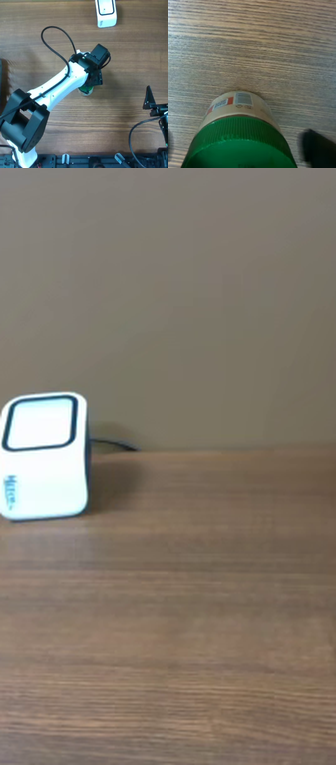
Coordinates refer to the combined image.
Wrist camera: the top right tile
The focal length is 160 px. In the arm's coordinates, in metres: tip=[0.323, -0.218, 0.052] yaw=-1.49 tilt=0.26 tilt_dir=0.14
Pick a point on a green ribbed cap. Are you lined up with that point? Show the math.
Green ribbed cap: pixel (240, 141)
Where the gripper would land: (236, 137)
Gap right in the image ≈ 0.003 m
Gap up in the image ≈ 0.008 m, ignoring height (the point only appears below the landing spot because of the viewpoint)
Image right, in the arm's axes = (cos(yaw), sin(yaw)) = (cos(-1.49), sin(-1.49)) = (0.081, -0.997)
Image up, in the arm's axes = (-sin(yaw), cos(yaw)) = (0.997, 0.081)
Move = gap right × image right + gap up × image up = 0.003 × (0.081, -0.997) + 0.008 × (0.997, 0.081) = (0.008, -0.002) m
New position = tip + move = (0.323, -0.218) + (0.008, -0.002) = (0.331, -0.220) m
Length of the move = √(0.008² + (-0.002)²) = 0.008 m
Lined up (within 0.02 m)? 0.008 < 0.02, so yes
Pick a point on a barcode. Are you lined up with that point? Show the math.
Barcode: pixel (243, 98)
Where the gripper would land: (236, 137)
Gap right in the image ≈ 0.005 m
Gap up in the image ≈ 0.014 m
Image right, in the arm's axes = (cos(yaw), sin(yaw)) = (cos(-1.49), sin(-1.49)) = (0.081, -0.997)
Image up, in the arm's axes = (-sin(yaw), cos(yaw)) = (0.997, 0.081)
Move = gap right × image right + gap up × image up = 0.005 × (0.081, -0.997) + 0.014 × (0.997, 0.081) = (0.014, -0.004) m
New position = tip + move = (0.323, -0.218) + (0.014, -0.004) = (0.337, -0.222) m
Length of the move = √(0.014² + (-0.004)²) = 0.015 m
Lined up (within 0.02 m)? 0.015 < 0.02, so yes
